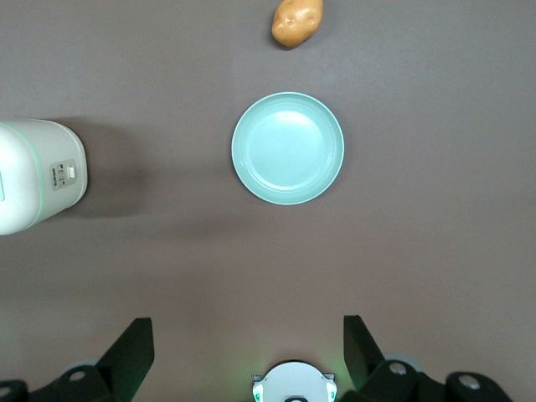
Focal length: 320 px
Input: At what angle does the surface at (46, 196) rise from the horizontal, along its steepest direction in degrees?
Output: 87°.
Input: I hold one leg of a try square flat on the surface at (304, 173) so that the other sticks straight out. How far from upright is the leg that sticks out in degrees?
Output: 1°.
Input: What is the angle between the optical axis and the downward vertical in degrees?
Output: 15°.
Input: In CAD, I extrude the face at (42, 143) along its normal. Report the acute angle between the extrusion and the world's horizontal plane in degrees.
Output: 5°.
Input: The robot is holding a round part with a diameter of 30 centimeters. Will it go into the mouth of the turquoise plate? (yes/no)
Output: No.
